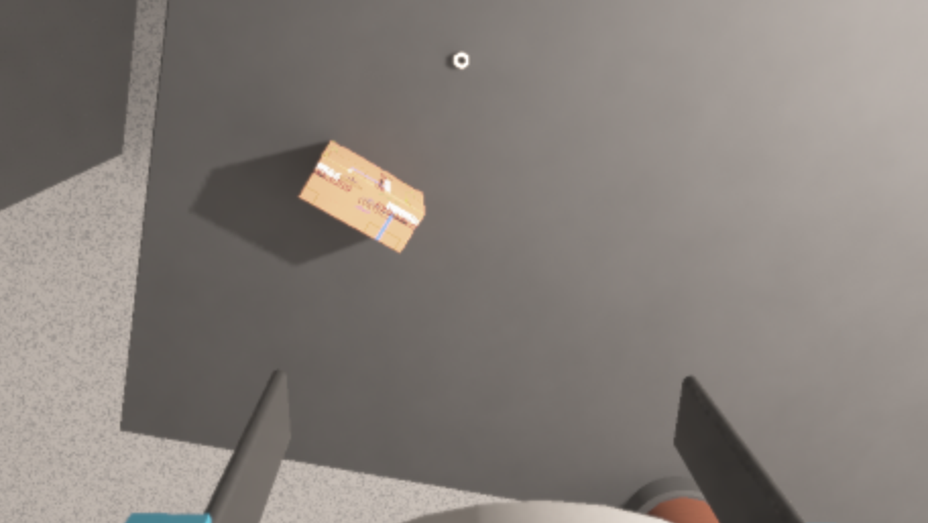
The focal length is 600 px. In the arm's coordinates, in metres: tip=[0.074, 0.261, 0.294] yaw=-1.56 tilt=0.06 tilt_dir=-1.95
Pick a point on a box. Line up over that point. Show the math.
Box: pixel (365, 196)
Going straight down, the gripper lands at: (432, 158)
Gap right in the image ~ -0.048 m
Gap up in the image ~ -0.013 m
Image right, in the arm's axes = (cos(yaw), sin(yaw)) = (cos(-1.56), sin(-1.56)) = (0.011, -1.000)
Image up, in the arm's axes = (-sin(yaw), cos(yaw)) = (1.000, 0.011)
Move = gap right * image right + gap up * image up = -0.048 * (0.011, -1.000) + (-0.013) * (1.000, 0.011) = (-0.014, 0.048) m
Target = tip + move = (0.074, 0.261) + (-0.014, 0.048) = (0.060, 0.309) m
Length of the move = sqrt((-0.014)**2 + 0.048**2) = 0.050 m
Lined up to begin with (within 0.02 m)? 0.050 >= 0.02, so no
